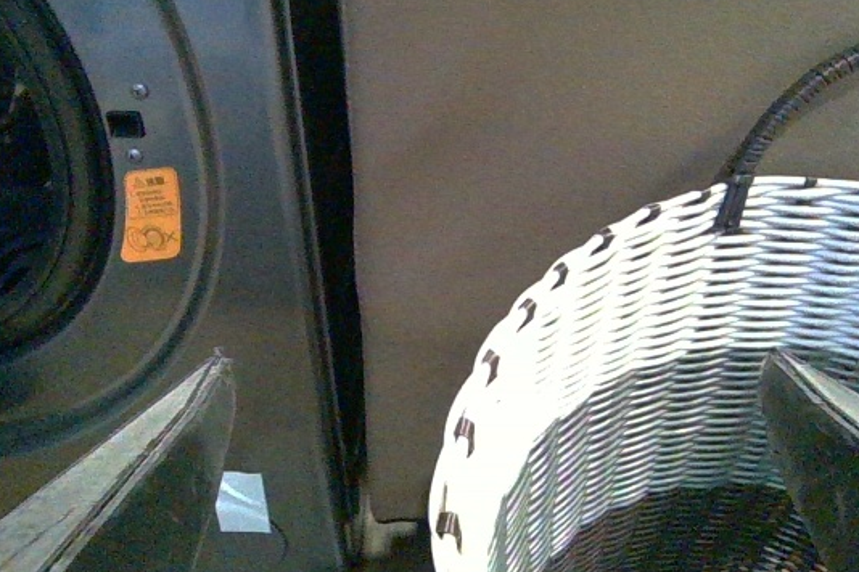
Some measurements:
How much more must the gripper move forward for its fingers to be level with the black corrugated hose at column 816, row 97?
Answer: 24.5 centimeters
How much more must the gripper move forward for its fingers to be level with the white woven basket at column 623, row 363?
Answer: 19.8 centimeters
Can you see if the black corrugated hose at column 816, row 97 is left of the fingertips?
Answer: no
side-to-side offset of the white woven basket at column 623, row 363 from fingertips
Answer: right: 10.0 centimeters
